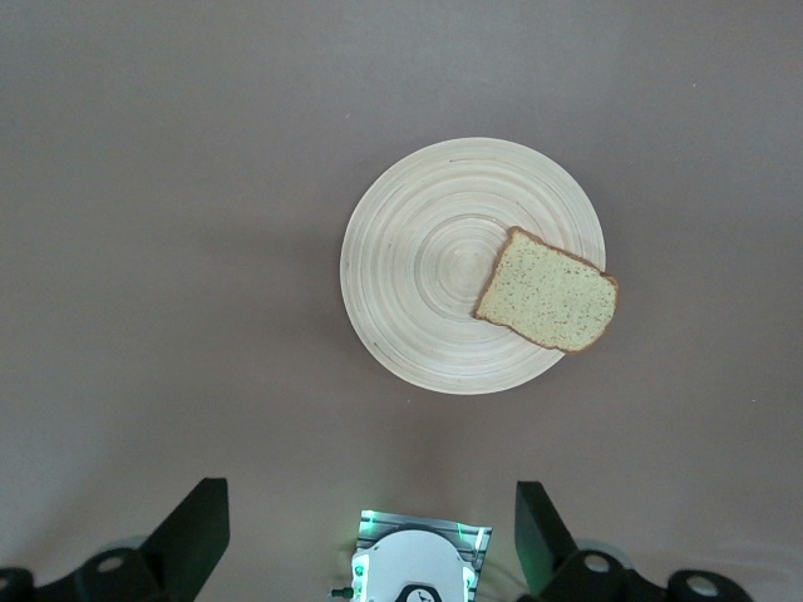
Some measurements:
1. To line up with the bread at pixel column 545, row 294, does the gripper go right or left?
right
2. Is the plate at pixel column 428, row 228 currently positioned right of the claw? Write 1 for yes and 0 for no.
1
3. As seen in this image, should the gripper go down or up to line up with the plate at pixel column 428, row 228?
up
